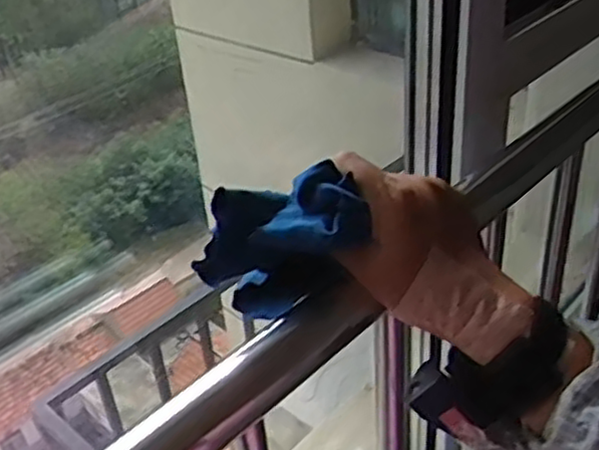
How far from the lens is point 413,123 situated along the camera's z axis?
0.59 m

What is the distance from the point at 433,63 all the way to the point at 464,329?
8.72 inches

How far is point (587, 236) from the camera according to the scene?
43.57 inches

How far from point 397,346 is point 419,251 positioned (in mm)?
112

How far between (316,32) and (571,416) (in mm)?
1751

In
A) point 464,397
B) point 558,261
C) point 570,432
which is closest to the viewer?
point 570,432

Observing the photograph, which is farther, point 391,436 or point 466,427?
point 391,436

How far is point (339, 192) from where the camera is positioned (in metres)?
0.40

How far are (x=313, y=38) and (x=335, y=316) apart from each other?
5.590 ft

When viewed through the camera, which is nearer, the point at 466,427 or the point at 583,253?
the point at 466,427

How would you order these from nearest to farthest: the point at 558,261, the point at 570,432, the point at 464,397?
1. the point at 570,432
2. the point at 464,397
3. the point at 558,261

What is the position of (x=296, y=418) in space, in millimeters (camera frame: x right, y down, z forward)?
(-5, 352, 1341)

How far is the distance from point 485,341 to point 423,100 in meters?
0.23

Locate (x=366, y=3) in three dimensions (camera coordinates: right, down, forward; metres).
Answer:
(0.187, -0.615, 2.030)

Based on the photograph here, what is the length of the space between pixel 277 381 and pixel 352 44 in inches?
69.87

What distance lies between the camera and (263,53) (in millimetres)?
2219

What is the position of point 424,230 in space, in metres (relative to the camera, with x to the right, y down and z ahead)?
(0.071, 0.003, 0.413)

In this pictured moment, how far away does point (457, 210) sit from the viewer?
1.470ft

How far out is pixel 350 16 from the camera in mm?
2077

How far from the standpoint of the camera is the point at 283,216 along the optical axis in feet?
1.36

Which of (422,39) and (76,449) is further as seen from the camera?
(76,449)

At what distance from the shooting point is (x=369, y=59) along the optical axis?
200.9cm

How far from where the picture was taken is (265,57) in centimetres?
224.3
